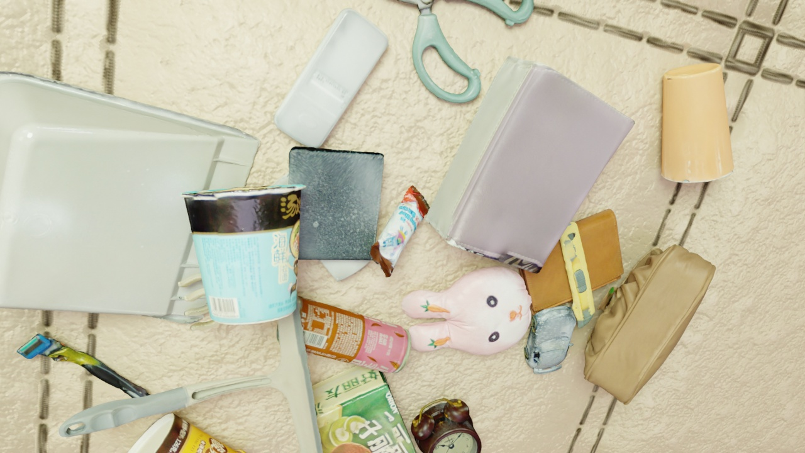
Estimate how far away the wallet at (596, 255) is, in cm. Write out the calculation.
Edges: (524, 282), (618, 238)
Physical size ≈ 13.1 cm
Size in the image = √((618 - 524)² + (282 - 238)²) = 104 px
Focal length ≈ 580 px
Depth = focal length × physical size / size in the image = 580 × 13.1 / 104 = 73.1 cm
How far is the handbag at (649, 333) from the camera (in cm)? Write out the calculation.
Edges: (686, 250), (599, 386)
Physical size ≈ 20.6 cm
Size in the image = √((686 - 599)² + (386 - 250)²) = 161 px
Depth = focal length × physical size / size in the image = 580 × 20.6 / 161 = 74.2 cm
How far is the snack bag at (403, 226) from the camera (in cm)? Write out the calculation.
Edges: (420, 193), (379, 264)
Physical size ≈ 8.9 cm
Size in the image = √((420 - 379)² + (264 - 193)²) = 82 px
Depth = focal length × physical size / size in the image = 580 × 8.9 / 82 = 63.0 cm
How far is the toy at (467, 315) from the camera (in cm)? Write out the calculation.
Edges: (402, 308), (531, 309)
Physical size ≈ 15.6 cm
Size in the image = √((531 - 402)² + (309 - 308)²) = 129 px
Depth = focal length × physical size / size in the image = 580 × 15.6 / 129 = 70.1 cm
